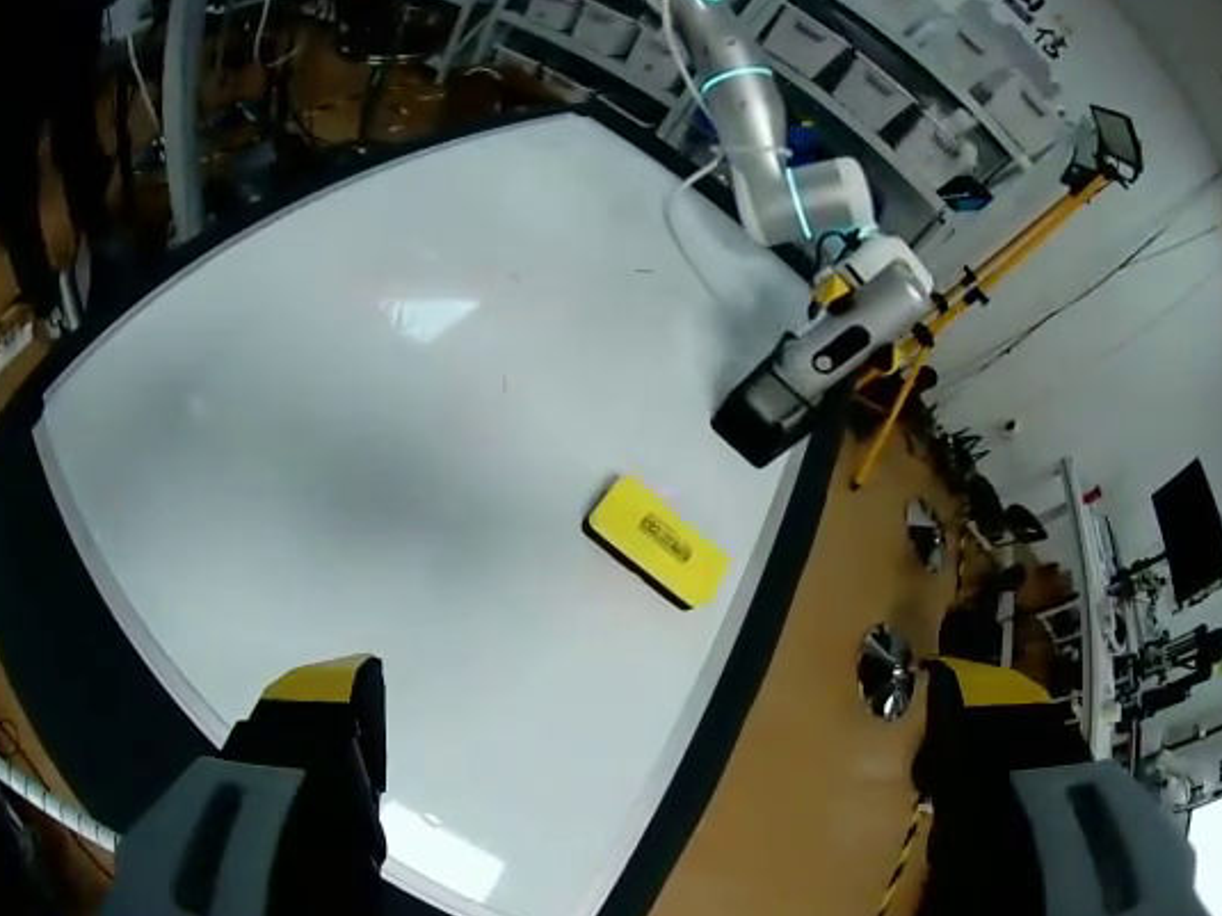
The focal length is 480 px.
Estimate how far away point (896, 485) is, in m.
2.090
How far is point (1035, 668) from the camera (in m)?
2.103
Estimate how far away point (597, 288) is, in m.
0.477
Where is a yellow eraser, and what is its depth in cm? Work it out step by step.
Position in the image: (631, 521)
Edges: (601, 498), (716, 588)
Span in pixels = √((716 − 601)² + (588 − 498)²) = 146 px
Real span ≈ 11.0 cm
Depth = focal length × real span / span in pixels = 480 × 11.0 / 146 = 36.2 cm
